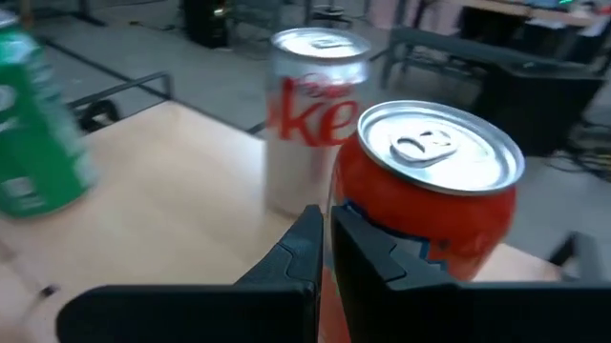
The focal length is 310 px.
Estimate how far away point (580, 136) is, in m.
2.271
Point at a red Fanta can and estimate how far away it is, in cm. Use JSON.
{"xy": [431, 191], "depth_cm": 9.3}
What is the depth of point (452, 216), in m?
0.092
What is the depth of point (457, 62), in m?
2.796
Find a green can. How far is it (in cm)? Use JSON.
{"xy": [34, 124], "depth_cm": 18.5}
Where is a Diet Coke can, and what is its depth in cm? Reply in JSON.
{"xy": [315, 105], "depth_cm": 17.4}
